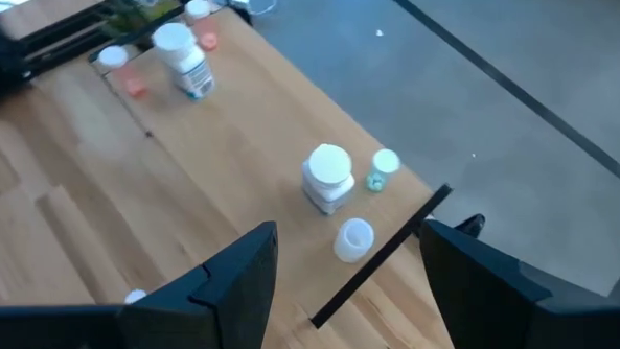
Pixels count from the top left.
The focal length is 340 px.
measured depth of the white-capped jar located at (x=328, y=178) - 0.305m
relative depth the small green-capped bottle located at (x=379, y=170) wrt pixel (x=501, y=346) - 0.272m
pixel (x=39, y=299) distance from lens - 0.470m
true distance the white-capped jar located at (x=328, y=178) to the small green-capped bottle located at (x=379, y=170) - 0.062m
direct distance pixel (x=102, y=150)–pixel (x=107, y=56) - 0.238m
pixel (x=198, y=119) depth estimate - 0.425m
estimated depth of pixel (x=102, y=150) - 0.566m
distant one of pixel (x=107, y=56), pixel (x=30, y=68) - Pixel (x=30, y=68)
